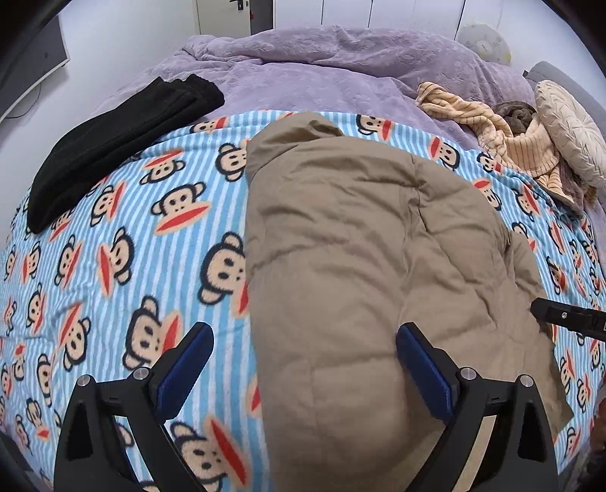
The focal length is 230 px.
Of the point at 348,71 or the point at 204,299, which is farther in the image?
the point at 348,71

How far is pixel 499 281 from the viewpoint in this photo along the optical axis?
0.383 feet

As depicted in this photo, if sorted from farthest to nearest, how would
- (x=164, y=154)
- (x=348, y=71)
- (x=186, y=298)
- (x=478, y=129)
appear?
(x=348, y=71)
(x=478, y=129)
(x=164, y=154)
(x=186, y=298)

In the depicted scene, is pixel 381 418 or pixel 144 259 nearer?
pixel 381 418

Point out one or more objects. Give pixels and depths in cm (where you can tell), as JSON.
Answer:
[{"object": "puffy tan jacket", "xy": [360, 265], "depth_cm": 12.2}, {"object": "blue striped monkey blanket", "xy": [113, 246], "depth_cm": 21.8}, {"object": "round cream pillow", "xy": [568, 128]}, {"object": "folded black garment", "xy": [121, 139], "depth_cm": 26.8}, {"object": "striped beige cloth", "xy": [503, 139]}, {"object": "purple quilt", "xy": [322, 64], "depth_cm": 55.3}]

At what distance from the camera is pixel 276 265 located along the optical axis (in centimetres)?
13.9

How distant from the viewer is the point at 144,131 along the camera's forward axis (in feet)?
0.948

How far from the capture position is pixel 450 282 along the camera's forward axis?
0.117m

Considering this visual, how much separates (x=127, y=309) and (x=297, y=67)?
712 mm

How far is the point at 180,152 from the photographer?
300 millimetres

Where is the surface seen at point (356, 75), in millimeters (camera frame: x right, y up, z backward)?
(144, 517, -499)

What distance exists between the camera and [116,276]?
0.201 m

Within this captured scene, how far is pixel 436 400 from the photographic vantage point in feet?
0.206

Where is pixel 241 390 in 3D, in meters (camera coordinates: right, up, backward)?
(-0.055, -0.113, -0.174)

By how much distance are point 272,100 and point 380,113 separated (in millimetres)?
219

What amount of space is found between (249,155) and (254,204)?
2.63 inches

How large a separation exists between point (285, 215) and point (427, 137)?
37.7 cm

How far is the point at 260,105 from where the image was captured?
14.86 inches
